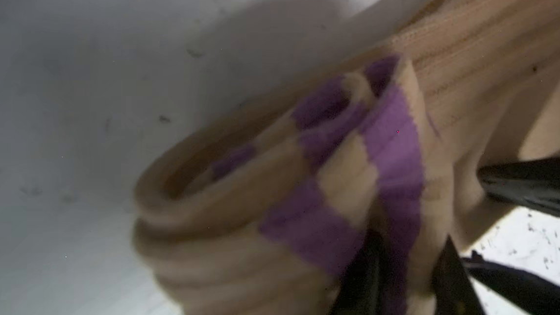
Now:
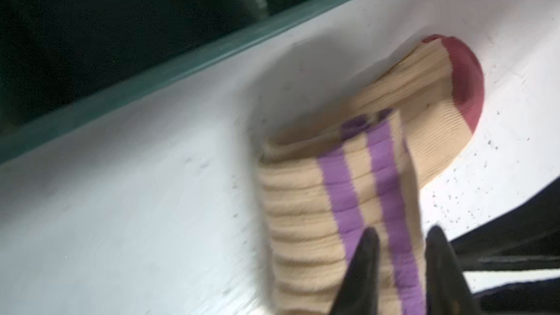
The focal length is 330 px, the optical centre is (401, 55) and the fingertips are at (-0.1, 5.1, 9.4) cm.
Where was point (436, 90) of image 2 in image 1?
[558, 39]
